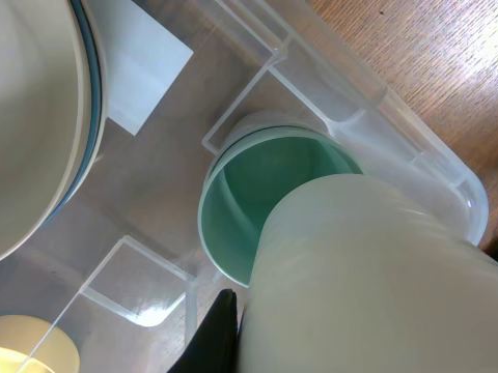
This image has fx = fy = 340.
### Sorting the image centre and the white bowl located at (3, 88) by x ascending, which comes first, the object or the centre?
the object

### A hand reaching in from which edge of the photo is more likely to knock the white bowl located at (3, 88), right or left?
left

